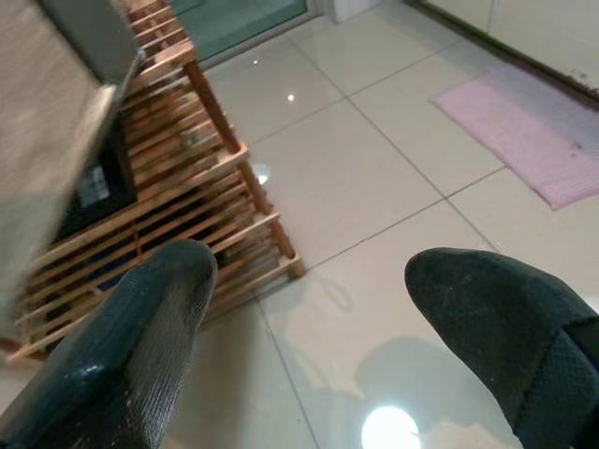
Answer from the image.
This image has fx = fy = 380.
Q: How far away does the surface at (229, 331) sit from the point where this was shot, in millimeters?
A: roughly 893 millimeters
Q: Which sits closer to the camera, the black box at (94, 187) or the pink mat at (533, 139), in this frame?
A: the black box
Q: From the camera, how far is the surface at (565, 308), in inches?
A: roughly 2.5 inches
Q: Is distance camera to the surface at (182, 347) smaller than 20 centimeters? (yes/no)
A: yes
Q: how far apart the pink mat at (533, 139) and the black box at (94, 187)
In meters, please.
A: roughly 0.989 meters
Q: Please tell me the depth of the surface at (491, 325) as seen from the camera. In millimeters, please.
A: roughly 75 millimeters
